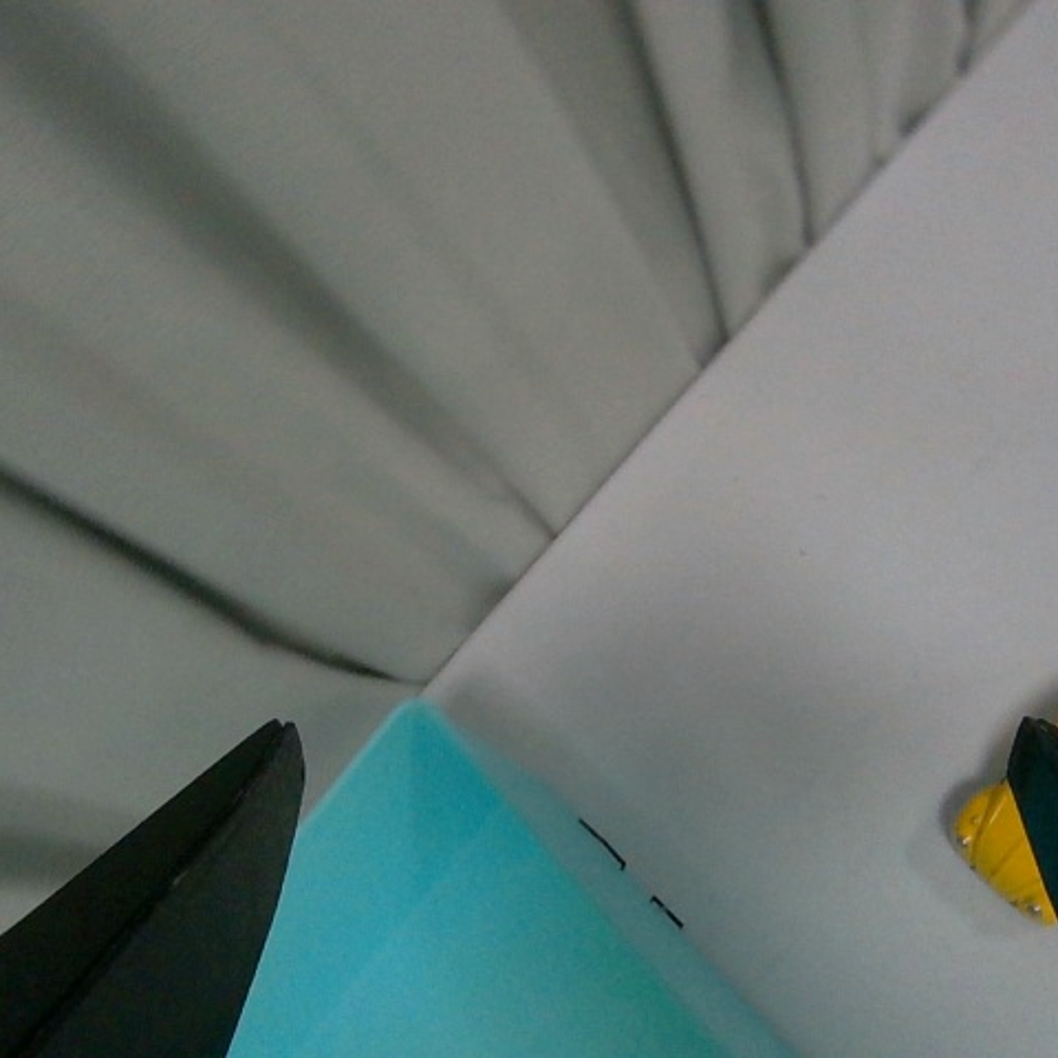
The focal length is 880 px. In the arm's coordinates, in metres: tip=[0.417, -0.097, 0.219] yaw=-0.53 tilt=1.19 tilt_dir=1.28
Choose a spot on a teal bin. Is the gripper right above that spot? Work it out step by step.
Teal bin: at (455, 920)
Going straight down, the gripper lands at: (978, 1010)
Offset right in the picture ~ -0.225 m
Offset up in the picture ~ 0.048 m
Picture right, in the arm's axes = (cos(yaw), sin(yaw)) = (cos(-0.53), sin(-0.53)) = (0.863, -0.506)
Picture up, in the arm's axes = (-sin(yaw), cos(yaw)) = (0.506, 0.863)
Move = offset right * picture right + offset up * picture up = -0.225 * (0.863, -0.506) + 0.048 * (0.506, 0.863) = (-0.170, 0.155) m
New position = tip + move = (0.417, -0.097) + (-0.170, 0.155) = (0.247, 0.058) m
Length of the move = sqrt((-0.170)**2 + 0.155**2) = 0.230 m
Lined up (within 0.02 m)? 0.230 >= 0.02, so no
